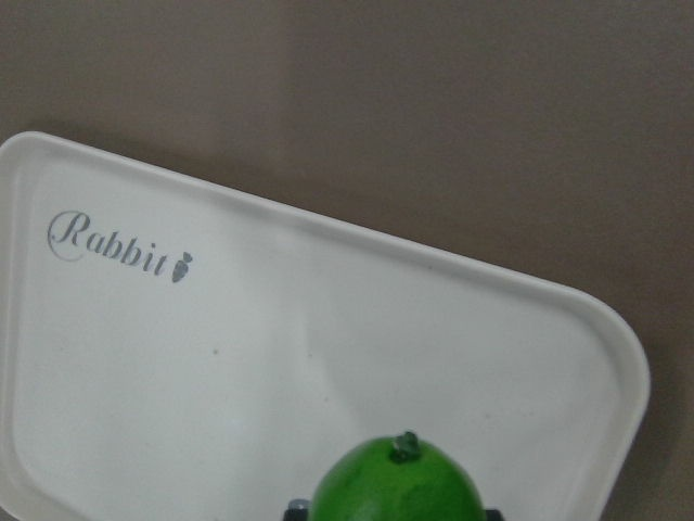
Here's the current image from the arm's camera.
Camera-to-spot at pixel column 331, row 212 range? 8.2 inches from the camera.
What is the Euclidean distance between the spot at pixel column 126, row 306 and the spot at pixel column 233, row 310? The distance is about 2.4 inches.
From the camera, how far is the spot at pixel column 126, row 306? The depth is 9.8 inches.
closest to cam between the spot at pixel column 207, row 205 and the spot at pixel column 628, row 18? Going with the spot at pixel column 628, row 18.
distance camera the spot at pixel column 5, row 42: It's roughly 9.8 inches from the lens.
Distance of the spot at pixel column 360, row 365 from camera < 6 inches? no
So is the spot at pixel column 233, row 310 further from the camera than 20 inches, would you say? no
